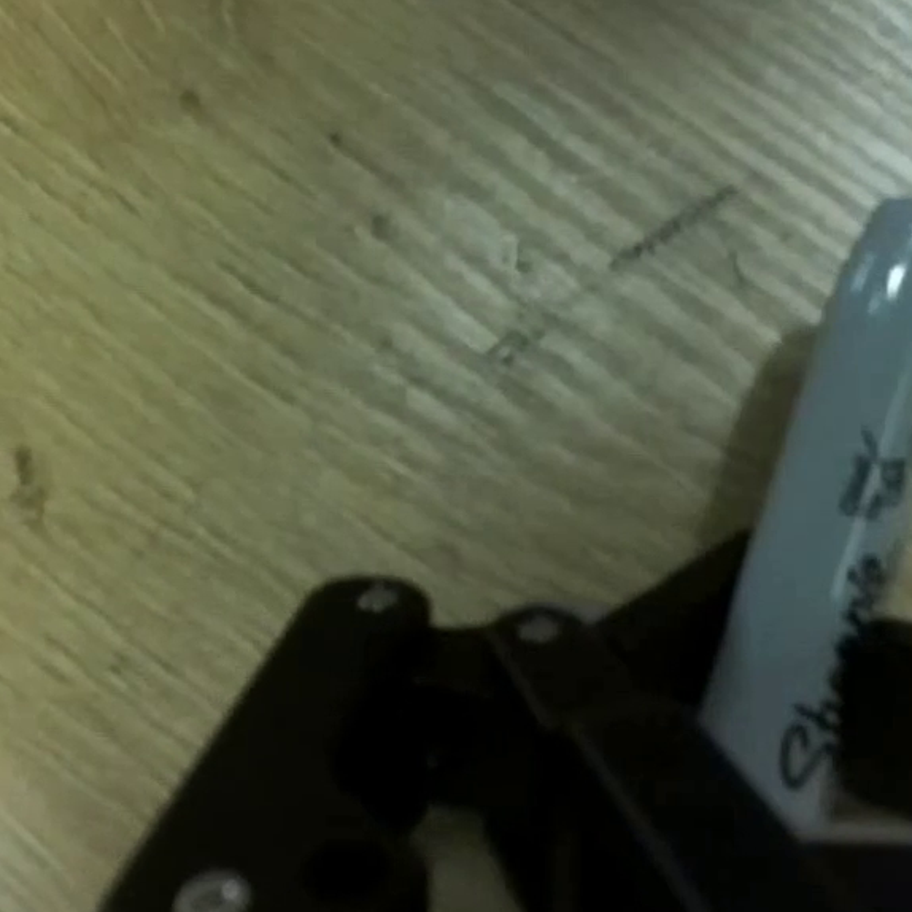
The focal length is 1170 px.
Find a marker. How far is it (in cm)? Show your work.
Location: (868, 413)
Opposite edges: (768, 488), (905, 527)
Span in pixels = √((905 - 768)² + (527 - 488)²) = 142 px
Actual span ≈ 1.7 cm
Depth = focal length · actual span / span in pixels = 1170 · 1.7 / 142 = 14.0 cm
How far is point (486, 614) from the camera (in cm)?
16.1
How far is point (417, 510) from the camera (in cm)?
16.3
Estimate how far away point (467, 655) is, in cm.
12.0
